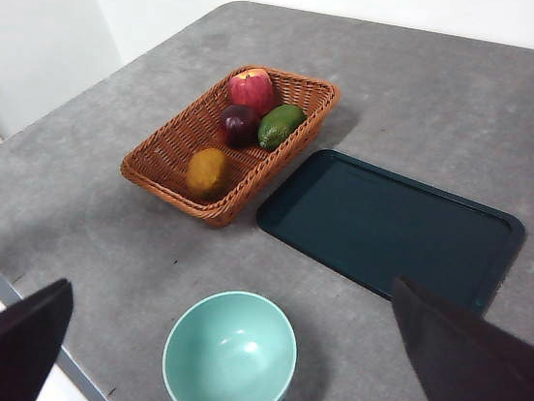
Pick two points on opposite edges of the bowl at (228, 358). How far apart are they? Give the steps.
True size ≈ 12.0 cm
Edge pixels: (163, 355), (297, 355)
Size in pixels = 297 - 163 = 134 px
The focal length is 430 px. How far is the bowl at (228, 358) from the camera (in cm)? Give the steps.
Distance = focal length · true size / size in pixels = 430 · 12.0 / 134 = 38.5 cm
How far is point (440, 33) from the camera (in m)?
0.779
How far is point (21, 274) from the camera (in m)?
0.572
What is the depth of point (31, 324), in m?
0.101
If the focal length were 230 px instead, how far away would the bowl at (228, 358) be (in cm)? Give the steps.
Distance = focal length · true size / size in pixels = 230 · 12.0 / 134 = 20.6 cm
